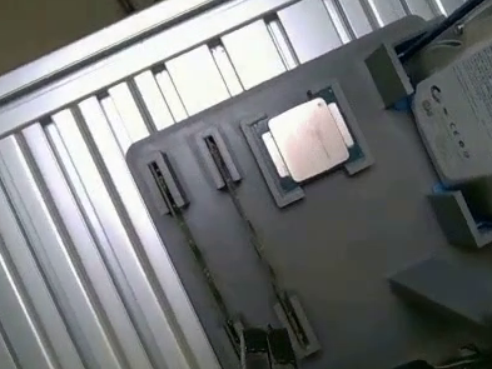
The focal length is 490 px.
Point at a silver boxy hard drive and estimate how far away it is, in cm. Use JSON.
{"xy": [490, 106], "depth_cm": 22.4}
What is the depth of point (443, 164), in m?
0.287
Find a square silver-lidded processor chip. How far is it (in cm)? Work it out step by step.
Location: (308, 141)
Opposite edges: (295, 106), (324, 173)
Apparent size = sqrt((324 - 295)^2 + (173 - 106)^2) = 73 px
Actual size: about 4.3 cm
Depth = focal length * actual size / apparent size = 490 * 4.3 / 73 = 28.9 cm
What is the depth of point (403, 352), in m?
0.305
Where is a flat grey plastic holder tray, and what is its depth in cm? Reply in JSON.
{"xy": [377, 239], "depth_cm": 30.5}
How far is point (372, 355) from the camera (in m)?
0.305
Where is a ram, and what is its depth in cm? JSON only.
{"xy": [258, 244], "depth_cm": 30.5}
